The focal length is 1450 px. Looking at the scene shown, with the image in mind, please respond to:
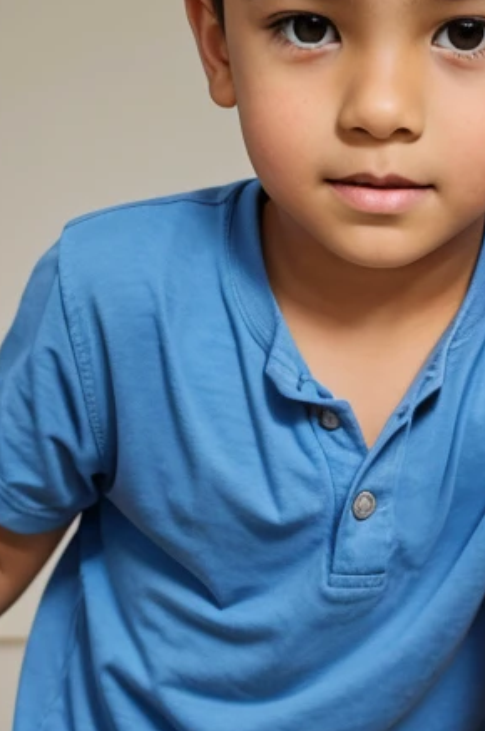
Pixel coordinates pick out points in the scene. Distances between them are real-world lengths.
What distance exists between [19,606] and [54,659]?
5.93 feet

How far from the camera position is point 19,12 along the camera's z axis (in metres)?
2.86

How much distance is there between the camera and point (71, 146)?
283 centimetres

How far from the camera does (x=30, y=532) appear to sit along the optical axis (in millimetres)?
873

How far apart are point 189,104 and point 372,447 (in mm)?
2119

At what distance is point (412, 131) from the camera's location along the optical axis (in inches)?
25.1

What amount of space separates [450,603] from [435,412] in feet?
0.34

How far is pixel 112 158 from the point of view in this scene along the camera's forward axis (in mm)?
2822

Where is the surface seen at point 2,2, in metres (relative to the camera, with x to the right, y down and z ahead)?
(-0.46, -0.69, 2.87)

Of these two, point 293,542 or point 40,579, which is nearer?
point 293,542

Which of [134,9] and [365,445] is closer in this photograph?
[365,445]

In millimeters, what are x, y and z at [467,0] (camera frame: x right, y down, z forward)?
(97, -156, 641)

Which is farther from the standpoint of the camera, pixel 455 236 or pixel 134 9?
pixel 134 9

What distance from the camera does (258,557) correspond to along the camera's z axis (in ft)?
2.61

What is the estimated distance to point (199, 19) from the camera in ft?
2.66

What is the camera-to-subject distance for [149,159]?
2.81 meters

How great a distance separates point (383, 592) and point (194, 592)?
0.38ft

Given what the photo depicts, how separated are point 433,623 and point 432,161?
0.84ft

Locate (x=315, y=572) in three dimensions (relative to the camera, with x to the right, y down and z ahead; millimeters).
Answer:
(39, 112, 776)

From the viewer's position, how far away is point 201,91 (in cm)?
279

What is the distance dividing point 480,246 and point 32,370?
265 mm
